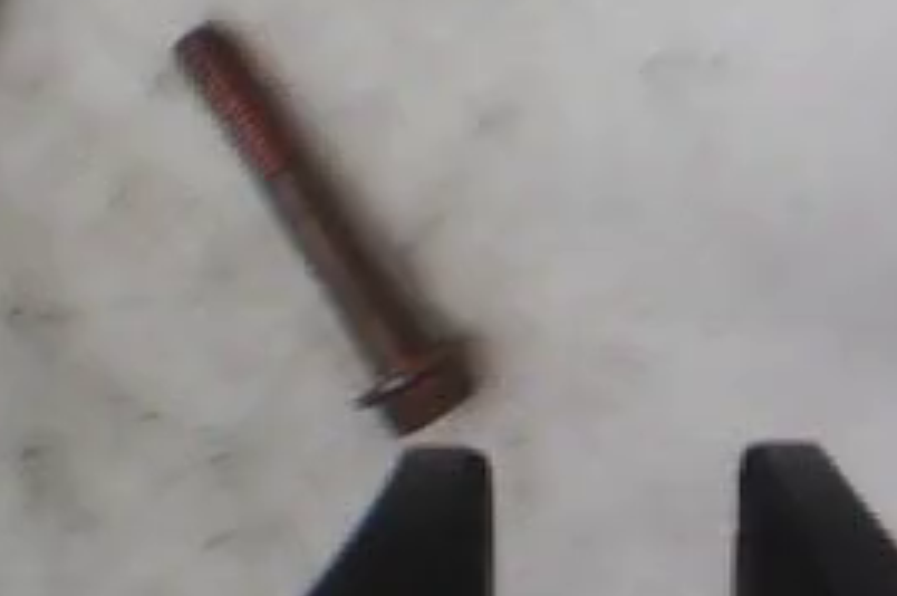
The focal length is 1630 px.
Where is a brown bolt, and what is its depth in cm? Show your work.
Position in the image: (423, 373)
Edges: (174, 53), (442, 417)
Span in the image = sqrt((442 - 174)^2 + (417 - 53)^2) = 452 px
Real span ≈ 7.2 cm
Depth = focal length * real span / span in the image = 1630 * 7.2 / 452 = 26.0 cm
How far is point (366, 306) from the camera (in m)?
0.260
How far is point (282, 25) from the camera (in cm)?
26.8
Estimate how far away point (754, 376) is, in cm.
26.6
